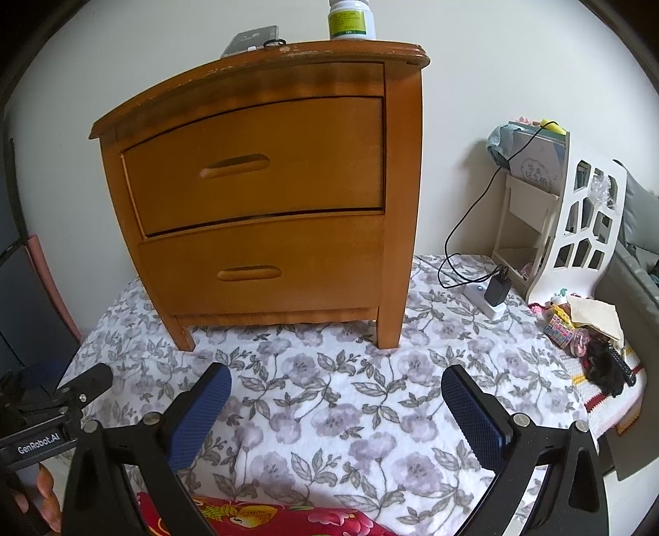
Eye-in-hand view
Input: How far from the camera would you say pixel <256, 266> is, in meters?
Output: 0.348 m
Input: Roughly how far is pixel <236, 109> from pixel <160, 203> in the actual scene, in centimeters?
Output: 18.0 cm
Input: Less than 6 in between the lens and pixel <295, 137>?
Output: Nope
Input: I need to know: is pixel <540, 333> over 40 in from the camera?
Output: Nope
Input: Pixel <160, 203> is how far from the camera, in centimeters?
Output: 29.8 cm
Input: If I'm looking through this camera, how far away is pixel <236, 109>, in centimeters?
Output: 23.2 cm
